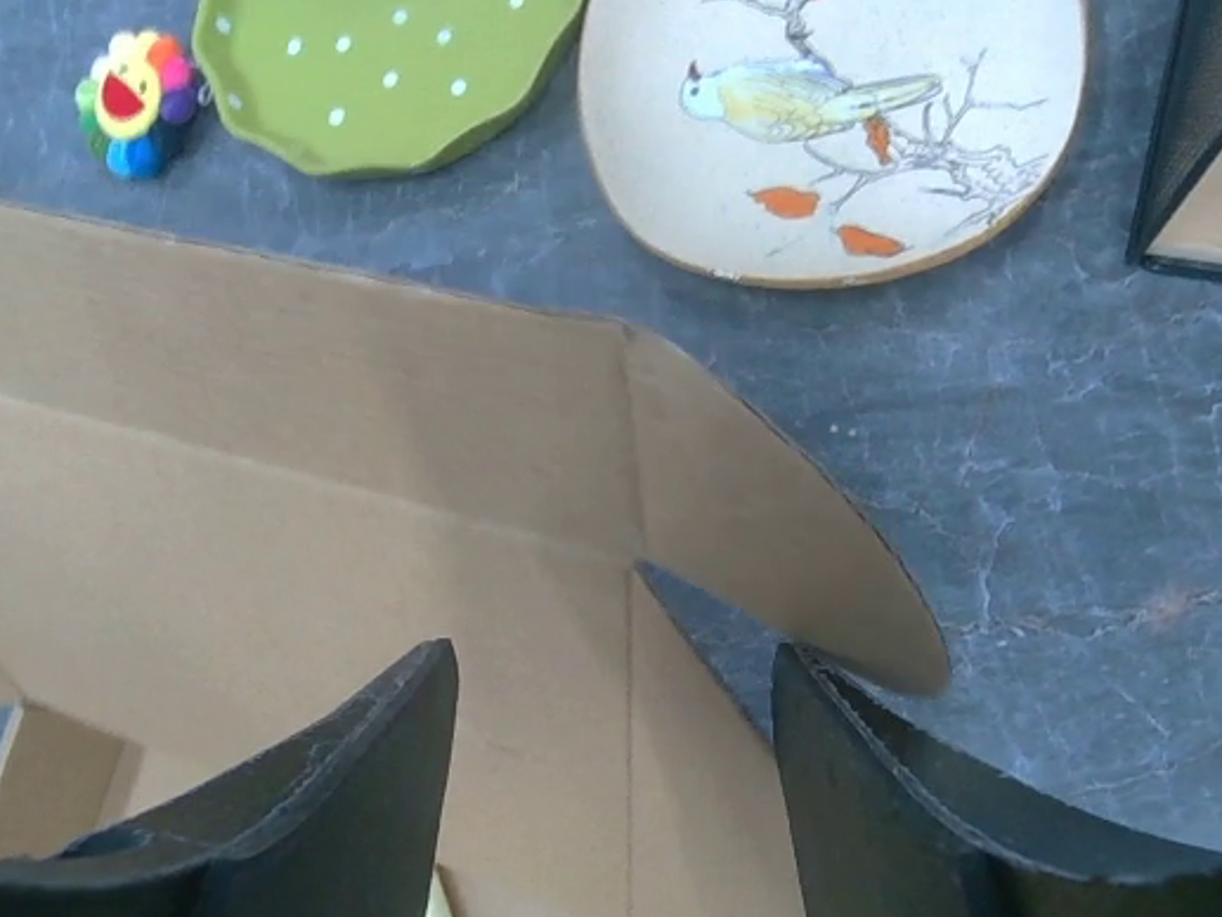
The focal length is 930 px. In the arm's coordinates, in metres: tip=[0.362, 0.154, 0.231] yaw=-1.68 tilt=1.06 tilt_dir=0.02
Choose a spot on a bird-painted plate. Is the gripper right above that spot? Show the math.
Bird-painted plate: at (800, 124)
Spot straight below the gripper: (642, 669)
Error right in the image ~ 0.032 m
Error up in the image ~ 0.227 m
Image right, in the arm's axes = (cos(yaw), sin(yaw)) = (cos(-1.68), sin(-1.68)) = (-0.109, -0.994)
Image up, in the arm's axes = (-sin(yaw), cos(yaw)) = (0.994, -0.109)
Move = error right * image right + error up * image up = 0.032 * (-0.109, -0.994) + 0.227 * (0.994, -0.109) = (0.222, -0.057) m
New position = tip + move = (0.362, 0.154) + (0.222, -0.057) = (0.584, 0.097) m
Distance to move = sqrt(0.222**2 + (-0.057)**2) = 0.229 m
Lined up (within 0.02 m)? 0.229 >= 0.02, so no
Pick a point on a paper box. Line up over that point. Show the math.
Paper box: at (190, 483)
Spot straight below the gripper: (642, 669)
Error right in the image ~ -0.095 m
Error up in the image ~ 0.040 m
Image right, in the arm's axes = (cos(yaw), sin(yaw)) = (cos(-1.68), sin(-1.68)) = (-0.109, -0.994)
Image up, in the arm's axes = (-sin(yaw), cos(yaw)) = (0.994, -0.109)
Move = error right * image right + error up * image up = -0.095 * (-0.109, -0.994) + 0.040 * (0.994, -0.109) = (0.050, 0.090) m
New position = tip + move = (0.362, 0.154) + (0.050, 0.090) = (0.412, 0.244) m
Distance to move = sqrt(0.050**2 + 0.090**2) = 0.103 m
Lined up to begin with (within 0.02 m)? 0.103 >= 0.02, so no
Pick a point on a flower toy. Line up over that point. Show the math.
Flower toy: at (138, 95)
Spot straight below the gripper: (642, 669)
Error right in the image ~ -0.279 m
Error up in the image ~ 0.283 m
Image right, in the arm's axes = (cos(yaw), sin(yaw)) = (cos(-1.68), sin(-1.68)) = (-0.109, -0.994)
Image up, in the arm's axes = (-sin(yaw), cos(yaw)) = (0.994, -0.109)
Move = error right * image right + error up * image up = -0.279 * (-0.109, -0.994) + 0.283 * (0.994, -0.109) = (0.312, 0.246) m
New position = tip + move = (0.362, 0.154) + (0.312, 0.246) = (0.674, 0.400) m
Distance to move = sqrt(0.312**2 + 0.246**2) = 0.397 m
Lined up to begin with (within 0.02 m)? 0.397 >= 0.02, so no
